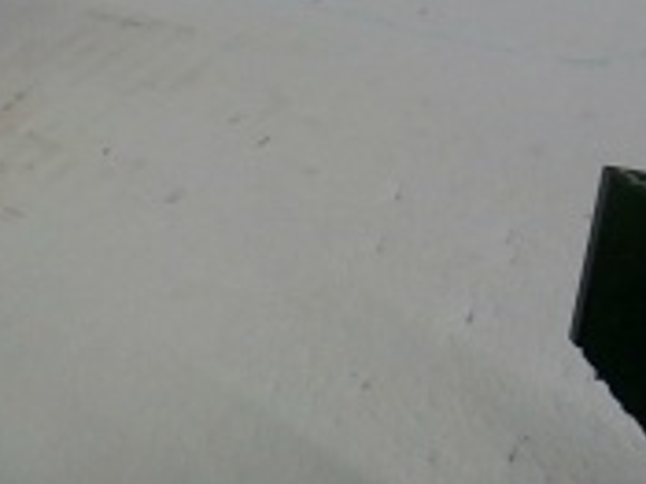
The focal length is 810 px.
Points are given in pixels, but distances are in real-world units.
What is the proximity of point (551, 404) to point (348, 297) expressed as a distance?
0.148ft

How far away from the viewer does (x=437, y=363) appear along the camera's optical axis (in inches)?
6.31

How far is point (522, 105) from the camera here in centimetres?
22.9

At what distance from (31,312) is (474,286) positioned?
97 mm

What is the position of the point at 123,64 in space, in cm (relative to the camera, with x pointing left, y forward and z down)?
(6.6, 25.8, -5.8)

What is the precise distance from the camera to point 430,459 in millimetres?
144

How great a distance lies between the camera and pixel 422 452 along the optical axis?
0.475 ft

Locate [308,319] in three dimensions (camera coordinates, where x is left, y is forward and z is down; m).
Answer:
(0.004, 0.169, 0.016)

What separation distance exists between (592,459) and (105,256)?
4.37 inches

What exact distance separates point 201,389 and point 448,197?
0.080 metres

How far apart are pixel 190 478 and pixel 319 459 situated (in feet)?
0.076

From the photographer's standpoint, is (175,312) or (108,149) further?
(108,149)

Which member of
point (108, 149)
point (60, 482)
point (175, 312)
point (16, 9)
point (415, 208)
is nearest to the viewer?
point (60, 482)

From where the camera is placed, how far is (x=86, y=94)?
245 mm

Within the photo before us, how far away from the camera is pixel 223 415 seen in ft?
0.494

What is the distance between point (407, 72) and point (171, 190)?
84mm

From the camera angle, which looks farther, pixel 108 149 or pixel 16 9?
pixel 16 9

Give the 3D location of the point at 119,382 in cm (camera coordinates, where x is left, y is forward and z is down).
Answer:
(4.1, 15.7, 2.8)

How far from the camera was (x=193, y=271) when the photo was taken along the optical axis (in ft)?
0.594

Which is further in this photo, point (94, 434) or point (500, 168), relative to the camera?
point (500, 168)

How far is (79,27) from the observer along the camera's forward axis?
0.280m

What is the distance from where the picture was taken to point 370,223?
0.193 meters

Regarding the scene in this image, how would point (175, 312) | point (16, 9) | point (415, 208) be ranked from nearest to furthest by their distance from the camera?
point (175, 312) → point (415, 208) → point (16, 9)
